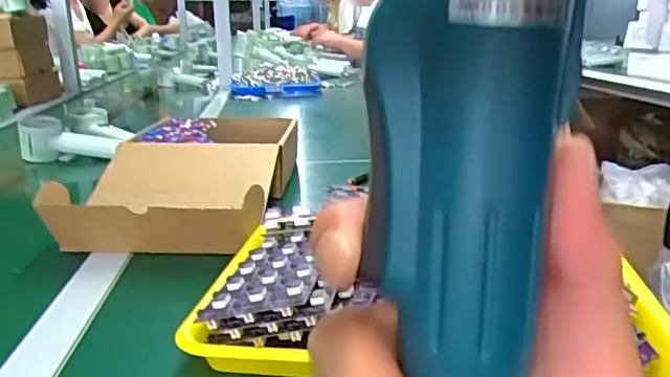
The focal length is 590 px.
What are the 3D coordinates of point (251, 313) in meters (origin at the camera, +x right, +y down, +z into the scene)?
(-0.054, 0.081, 0.386)

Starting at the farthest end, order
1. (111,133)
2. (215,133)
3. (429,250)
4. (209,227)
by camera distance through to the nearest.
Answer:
(111,133)
(215,133)
(209,227)
(429,250)

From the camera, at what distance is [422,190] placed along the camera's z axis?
132mm

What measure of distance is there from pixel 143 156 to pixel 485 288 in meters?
0.663

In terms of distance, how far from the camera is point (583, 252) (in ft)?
0.434

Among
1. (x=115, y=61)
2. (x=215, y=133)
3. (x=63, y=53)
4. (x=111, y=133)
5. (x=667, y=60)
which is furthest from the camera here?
(x=115, y=61)

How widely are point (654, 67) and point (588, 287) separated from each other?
167.9 cm

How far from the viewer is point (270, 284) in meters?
0.411

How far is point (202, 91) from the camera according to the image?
1920 mm

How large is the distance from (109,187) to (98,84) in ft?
4.526

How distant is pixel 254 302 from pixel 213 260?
0.214 m

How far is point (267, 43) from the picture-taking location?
97.02 inches

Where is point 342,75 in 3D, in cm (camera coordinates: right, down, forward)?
(2.6, -37.7, 198.9)

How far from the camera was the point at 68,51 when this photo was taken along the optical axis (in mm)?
1814

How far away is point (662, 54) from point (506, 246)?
1.696 meters

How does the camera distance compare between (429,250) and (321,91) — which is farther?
(321,91)

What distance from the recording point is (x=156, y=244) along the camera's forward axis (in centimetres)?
58.8

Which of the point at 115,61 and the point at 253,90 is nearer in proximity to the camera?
the point at 253,90

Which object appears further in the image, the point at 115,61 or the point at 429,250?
the point at 115,61

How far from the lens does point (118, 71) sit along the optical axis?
90.01 inches

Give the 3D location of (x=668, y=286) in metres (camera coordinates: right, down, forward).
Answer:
(0.846, 0.248, 1.506)

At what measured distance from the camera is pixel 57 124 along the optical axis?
0.987 m

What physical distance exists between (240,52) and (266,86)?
1.593ft
